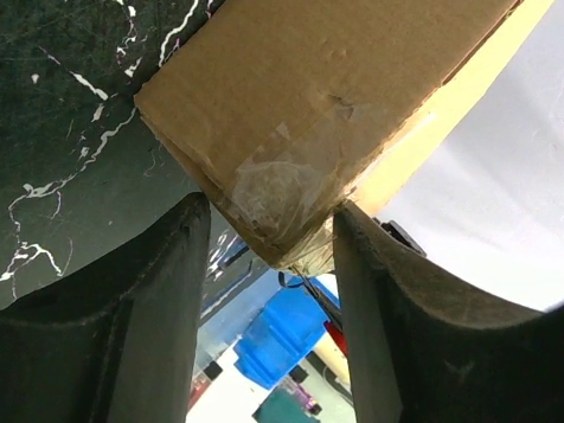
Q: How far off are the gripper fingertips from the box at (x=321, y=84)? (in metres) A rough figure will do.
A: 0.04 metres.
